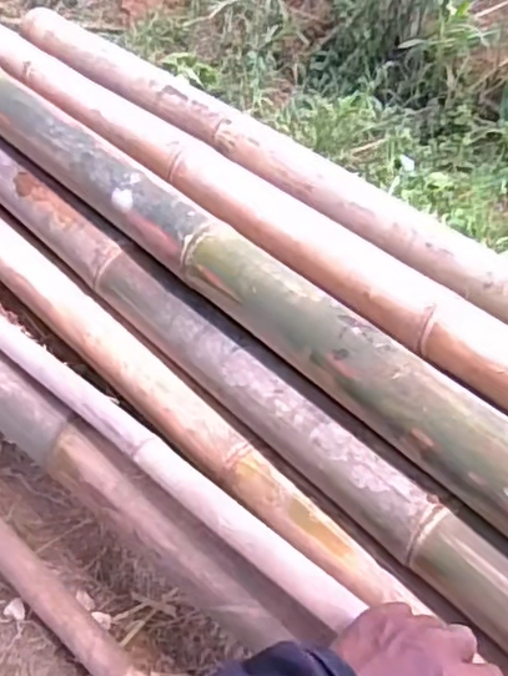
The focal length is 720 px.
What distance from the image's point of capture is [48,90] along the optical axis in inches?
49.77

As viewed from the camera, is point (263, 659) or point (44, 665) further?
point (44, 665)

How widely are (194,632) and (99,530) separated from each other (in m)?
0.164

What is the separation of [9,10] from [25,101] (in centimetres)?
100.0

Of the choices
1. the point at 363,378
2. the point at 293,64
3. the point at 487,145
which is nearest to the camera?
the point at 363,378

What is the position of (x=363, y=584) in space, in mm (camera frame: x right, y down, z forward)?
(108, 245, 708)

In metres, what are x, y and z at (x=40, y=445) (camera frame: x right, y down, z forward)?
(-0.230, 0.117, 0.761)

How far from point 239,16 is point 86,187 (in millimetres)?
802

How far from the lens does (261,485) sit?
77.7 cm

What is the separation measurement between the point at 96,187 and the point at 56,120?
153 millimetres

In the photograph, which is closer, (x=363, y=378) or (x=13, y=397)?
(x=363, y=378)

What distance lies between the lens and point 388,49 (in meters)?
1.413

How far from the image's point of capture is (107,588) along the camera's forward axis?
773mm

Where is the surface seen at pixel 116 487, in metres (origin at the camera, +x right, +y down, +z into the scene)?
(-0.137, 0.149, 0.707)

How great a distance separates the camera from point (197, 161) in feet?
3.597

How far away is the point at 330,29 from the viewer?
1.501 m

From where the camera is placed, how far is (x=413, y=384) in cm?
68.7

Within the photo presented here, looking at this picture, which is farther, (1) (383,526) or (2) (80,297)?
(2) (80,297)

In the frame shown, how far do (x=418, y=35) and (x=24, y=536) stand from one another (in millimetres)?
1129

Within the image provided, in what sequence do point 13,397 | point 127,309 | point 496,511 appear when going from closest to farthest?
point 496,511, point 13,397, point 127,309

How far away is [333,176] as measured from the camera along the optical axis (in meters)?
1.156

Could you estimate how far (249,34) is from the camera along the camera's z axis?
157.1 centimetres

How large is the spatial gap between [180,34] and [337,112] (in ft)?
1.885
